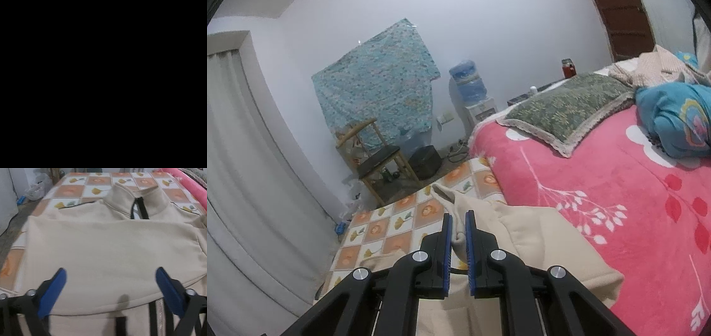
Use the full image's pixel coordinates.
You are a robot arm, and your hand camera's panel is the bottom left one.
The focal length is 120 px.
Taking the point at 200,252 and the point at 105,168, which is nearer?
the point at 200,252

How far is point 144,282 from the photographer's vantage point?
166mm

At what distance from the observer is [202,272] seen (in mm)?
160

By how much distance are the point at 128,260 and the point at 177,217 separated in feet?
0.646

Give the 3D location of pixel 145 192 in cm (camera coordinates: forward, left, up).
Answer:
(25.5, -10.6, 15.1)

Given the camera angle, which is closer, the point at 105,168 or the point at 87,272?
the point at 87,272

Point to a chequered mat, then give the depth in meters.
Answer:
[76,190], 0.345 meters

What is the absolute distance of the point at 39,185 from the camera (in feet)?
3.817

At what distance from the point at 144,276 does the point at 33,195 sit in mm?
1538

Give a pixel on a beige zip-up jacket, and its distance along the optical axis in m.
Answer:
(110, 245), 0.206 m

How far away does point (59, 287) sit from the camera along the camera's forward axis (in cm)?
10.1

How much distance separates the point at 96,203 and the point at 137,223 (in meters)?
0.113

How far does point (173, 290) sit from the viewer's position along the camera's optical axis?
75mm

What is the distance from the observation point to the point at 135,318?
13.7 cm

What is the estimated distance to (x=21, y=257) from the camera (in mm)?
196

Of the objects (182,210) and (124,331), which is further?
(182,210)

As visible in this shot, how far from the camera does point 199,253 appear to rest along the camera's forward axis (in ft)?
0.600

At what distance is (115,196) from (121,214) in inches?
1.82

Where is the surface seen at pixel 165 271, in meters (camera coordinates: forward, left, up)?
(0.097, -0.057, -0.020)
